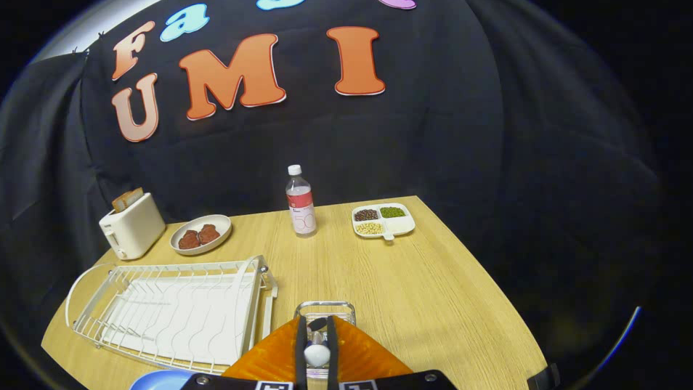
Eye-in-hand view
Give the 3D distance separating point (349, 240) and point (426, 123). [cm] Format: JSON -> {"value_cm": 48.3}
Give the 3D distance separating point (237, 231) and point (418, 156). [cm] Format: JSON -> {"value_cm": 61.1}
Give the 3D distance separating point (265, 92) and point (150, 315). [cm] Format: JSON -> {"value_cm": 72.6}
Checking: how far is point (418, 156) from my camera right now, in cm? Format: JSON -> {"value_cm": 74.3}
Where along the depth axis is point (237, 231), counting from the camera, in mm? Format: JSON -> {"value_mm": 615}
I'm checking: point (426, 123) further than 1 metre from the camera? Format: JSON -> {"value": false}
